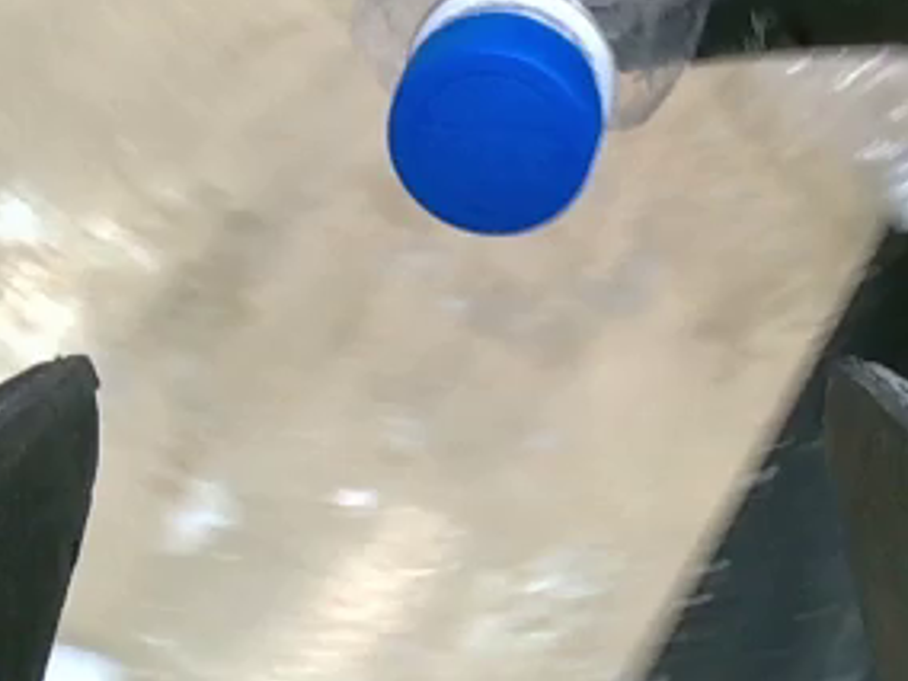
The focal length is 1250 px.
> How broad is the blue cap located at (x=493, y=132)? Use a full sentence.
The true width of the blue cap located at (x=493, y=132) is 2.8cm.
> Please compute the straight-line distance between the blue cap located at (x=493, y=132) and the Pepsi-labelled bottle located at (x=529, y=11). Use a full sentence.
A string stretched from the blue cap located at (x=493, y=132) to the Pepsi-labelled bottle located at (x=529, y=11) would measure 2.2cm.
